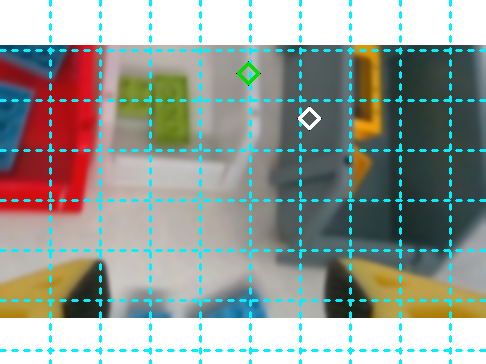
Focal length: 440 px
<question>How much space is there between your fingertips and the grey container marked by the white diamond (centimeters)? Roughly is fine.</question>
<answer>~30 cm</answer>
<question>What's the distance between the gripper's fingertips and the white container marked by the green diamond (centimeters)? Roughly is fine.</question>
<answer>~27 cm</answer>
